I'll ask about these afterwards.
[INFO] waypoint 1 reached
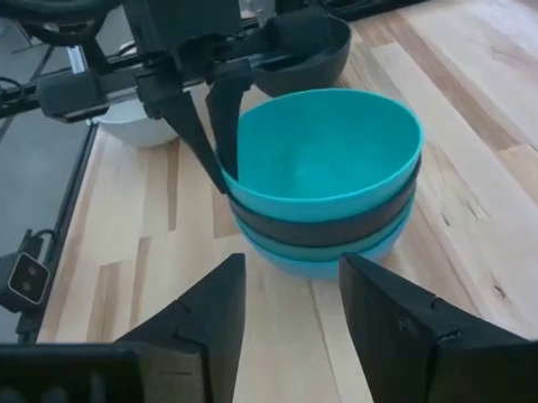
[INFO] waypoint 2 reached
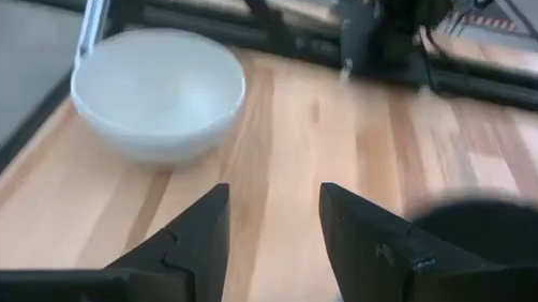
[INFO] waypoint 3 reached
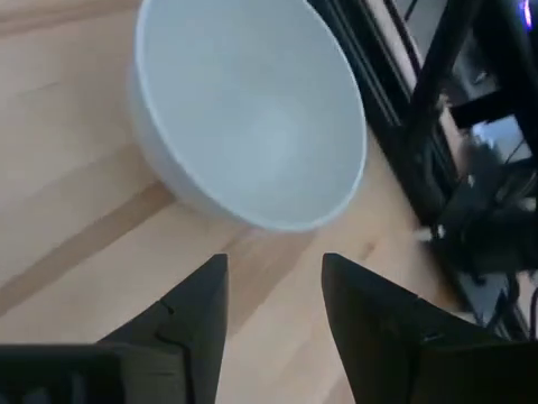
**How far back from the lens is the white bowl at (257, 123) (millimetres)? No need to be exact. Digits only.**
277

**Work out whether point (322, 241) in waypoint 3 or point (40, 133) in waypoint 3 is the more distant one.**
point (322, 241) in waypoint 3

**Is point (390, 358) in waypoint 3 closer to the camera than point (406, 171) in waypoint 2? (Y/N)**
Y

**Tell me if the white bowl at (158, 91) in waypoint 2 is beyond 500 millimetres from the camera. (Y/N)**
N

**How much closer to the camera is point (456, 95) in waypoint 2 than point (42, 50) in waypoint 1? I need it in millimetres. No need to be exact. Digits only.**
2678

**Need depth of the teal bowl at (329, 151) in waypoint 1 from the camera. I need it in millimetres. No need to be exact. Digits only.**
340

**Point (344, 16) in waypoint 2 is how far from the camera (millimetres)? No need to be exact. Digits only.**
532

